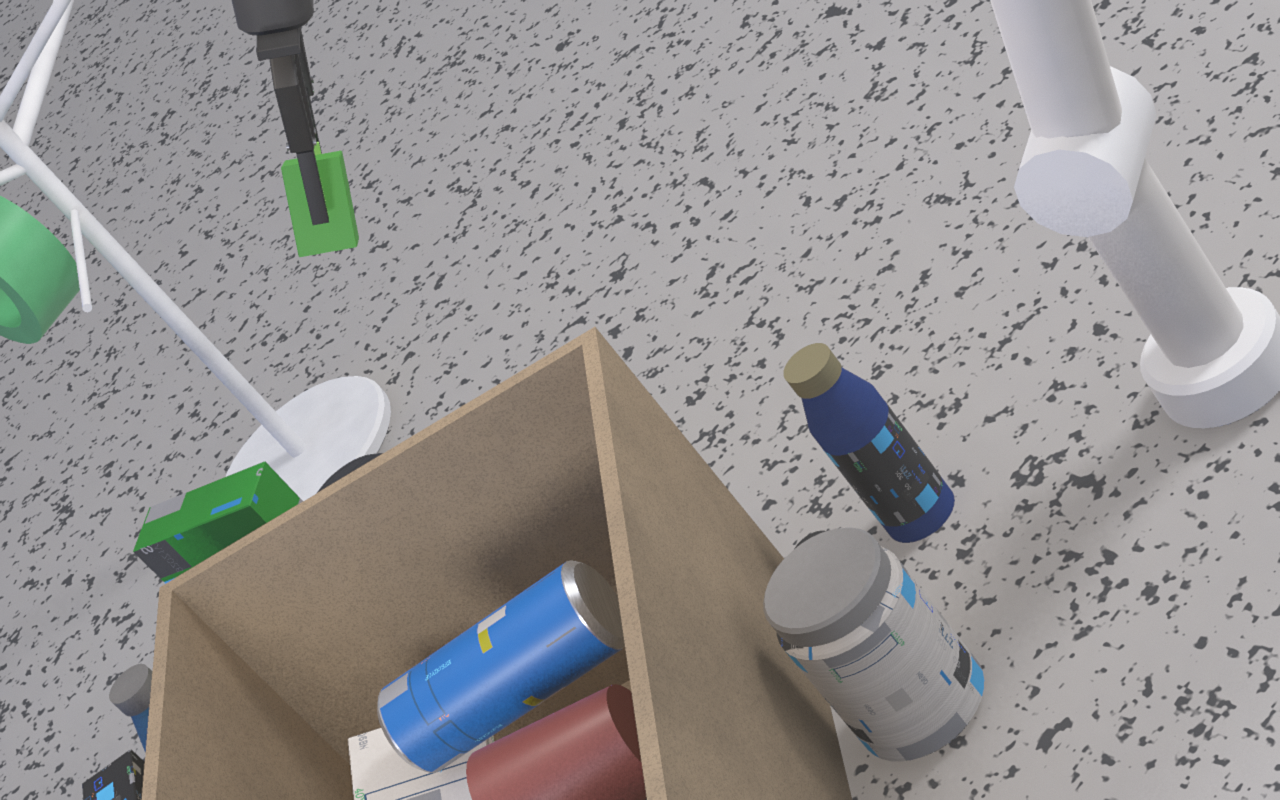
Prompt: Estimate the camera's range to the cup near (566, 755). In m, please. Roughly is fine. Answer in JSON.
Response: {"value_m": 1.3}

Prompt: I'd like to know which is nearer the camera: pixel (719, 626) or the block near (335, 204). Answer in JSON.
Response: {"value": "pixel (719, 626)"}

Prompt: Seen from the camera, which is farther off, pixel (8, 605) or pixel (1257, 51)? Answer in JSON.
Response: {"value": "pixel (8, 605)"}

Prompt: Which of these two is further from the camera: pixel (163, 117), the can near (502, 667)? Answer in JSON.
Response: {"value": "pixel (163, 117)"}

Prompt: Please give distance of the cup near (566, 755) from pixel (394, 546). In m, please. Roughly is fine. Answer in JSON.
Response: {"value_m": 0.3}

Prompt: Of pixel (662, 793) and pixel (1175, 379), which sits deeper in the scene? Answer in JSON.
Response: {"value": "pixel (1175, 379)"}

